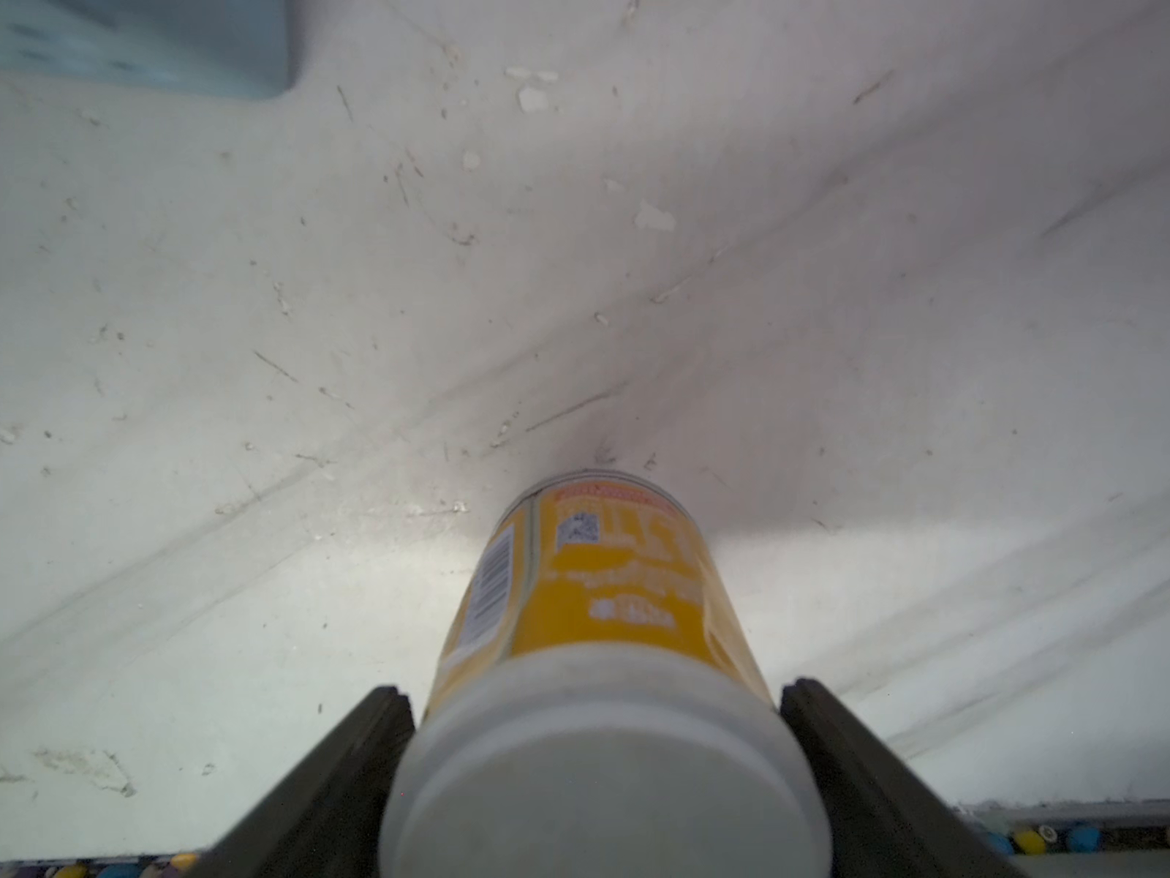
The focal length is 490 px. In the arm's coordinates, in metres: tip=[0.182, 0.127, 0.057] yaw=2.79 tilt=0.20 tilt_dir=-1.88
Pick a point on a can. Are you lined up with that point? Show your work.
Can: pixel (602, 751)
Going straight down, the gripper lands at: (595, 571)
Offset right in the picture ≈ 0.000 m
Offset up in the picture ≈ 0.019 m (as if seen from straight overhead; perspective puts the point's pixel below the landing spot)
Picture right, in the arm's axes = (cos(yaw), sin(yaw)) = (cos(2.79), sin(2.79)) = (-0.939, 0.344)
Picture up, in the arm's axes = (-sin(yaw), cos(yaw)) = (-0.344, -0.939)
Move = offset right × picture right + offset up × picture up = 0.000 × (-0.939, 0.344) + 0.019 × (-0.344, -0.939) = (-0.007, -0.018) m
Goal = tip + move = (0.182, 0.127) + (-0.007, -0.018) = (0.175, 0.109) m
Distance to move = √((-0.007)² + (-0.018)²) = 0.019 m
Lined up (within 0.02 m)? 0.019 < 0.02, so yes
